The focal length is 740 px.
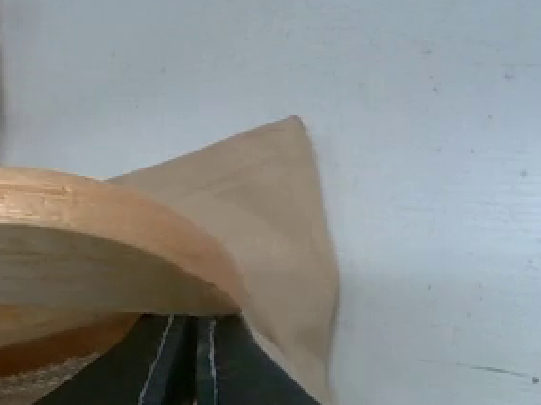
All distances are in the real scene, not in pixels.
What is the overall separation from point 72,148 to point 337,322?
0.187m

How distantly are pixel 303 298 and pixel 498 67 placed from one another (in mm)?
132

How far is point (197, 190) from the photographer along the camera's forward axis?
35.8 cm

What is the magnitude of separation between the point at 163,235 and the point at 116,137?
0.299 metres

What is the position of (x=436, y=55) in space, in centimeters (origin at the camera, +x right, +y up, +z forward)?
(7.5, 6.7, 34.5)

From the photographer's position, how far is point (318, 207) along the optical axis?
1.089ft

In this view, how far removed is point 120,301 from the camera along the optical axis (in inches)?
4.84

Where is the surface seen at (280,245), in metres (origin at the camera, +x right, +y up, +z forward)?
(0.004, -0.019, 0.327)

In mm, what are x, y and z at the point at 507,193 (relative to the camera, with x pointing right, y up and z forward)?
(95, 3, 304)

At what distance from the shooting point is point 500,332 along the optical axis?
0.281 meters

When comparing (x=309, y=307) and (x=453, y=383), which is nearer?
(x=453, y=383)

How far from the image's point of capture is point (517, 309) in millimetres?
283

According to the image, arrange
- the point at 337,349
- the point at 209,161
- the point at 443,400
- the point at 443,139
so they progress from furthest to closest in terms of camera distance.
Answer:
the point at 209,161
the point at 443,139
the point at 337,349
the point at 443,400

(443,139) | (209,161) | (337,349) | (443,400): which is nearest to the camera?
(443,400)

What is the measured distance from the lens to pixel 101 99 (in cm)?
41.4

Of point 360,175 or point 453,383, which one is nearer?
point 453,383

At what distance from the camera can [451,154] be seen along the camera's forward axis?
32.0 cm

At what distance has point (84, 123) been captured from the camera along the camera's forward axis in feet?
1.348

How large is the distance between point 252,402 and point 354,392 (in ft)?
0.700

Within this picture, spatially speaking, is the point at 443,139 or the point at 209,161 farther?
the point at 209,161

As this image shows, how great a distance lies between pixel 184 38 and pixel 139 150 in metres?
0.070

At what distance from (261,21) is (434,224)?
0.500 ft

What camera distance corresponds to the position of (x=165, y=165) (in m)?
0.374
